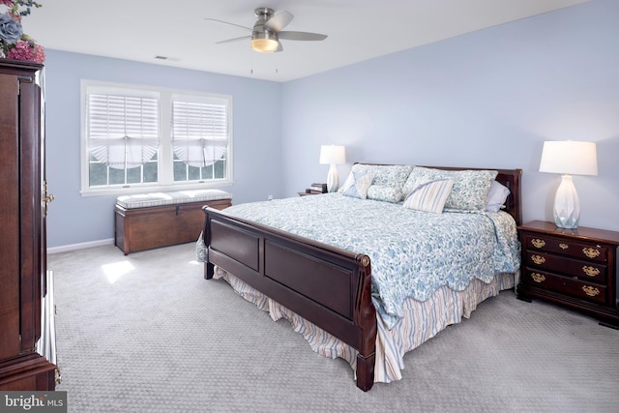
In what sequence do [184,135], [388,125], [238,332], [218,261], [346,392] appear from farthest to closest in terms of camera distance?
1. [184,135]
2. [388,125]
3. [218,261]
4. [238,332]
5. [346,392]

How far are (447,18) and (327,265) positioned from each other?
2.72 metres

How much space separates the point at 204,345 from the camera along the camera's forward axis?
2527 millimetres

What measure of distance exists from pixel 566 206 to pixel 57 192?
567 cm

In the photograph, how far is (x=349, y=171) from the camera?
5555 mm

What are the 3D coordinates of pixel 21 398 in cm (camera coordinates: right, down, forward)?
(-92, 61, 117)

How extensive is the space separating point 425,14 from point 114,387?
3766 millimetres

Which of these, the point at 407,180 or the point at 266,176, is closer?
the point at 407,180

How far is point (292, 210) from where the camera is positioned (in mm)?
3445

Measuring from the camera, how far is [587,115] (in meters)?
3.16

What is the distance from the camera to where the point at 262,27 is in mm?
3086

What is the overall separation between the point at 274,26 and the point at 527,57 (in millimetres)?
2430

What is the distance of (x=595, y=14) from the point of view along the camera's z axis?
10.1 ft

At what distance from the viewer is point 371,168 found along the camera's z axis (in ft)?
15.2

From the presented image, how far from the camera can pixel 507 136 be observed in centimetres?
369

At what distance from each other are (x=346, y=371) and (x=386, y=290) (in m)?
0.58

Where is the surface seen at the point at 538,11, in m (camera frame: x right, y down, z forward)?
(2.07, -1.77, 3.29)

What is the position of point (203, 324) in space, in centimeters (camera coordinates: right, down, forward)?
(-82, 92, 283)

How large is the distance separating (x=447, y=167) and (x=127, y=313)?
353 centimetres

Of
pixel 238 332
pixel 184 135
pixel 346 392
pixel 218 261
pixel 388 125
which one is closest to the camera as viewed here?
pixel 346 392

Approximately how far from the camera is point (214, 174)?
6.20 meters

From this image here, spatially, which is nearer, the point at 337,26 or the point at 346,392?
the point at 346,392

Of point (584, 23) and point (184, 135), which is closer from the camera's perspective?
point (584, 23)
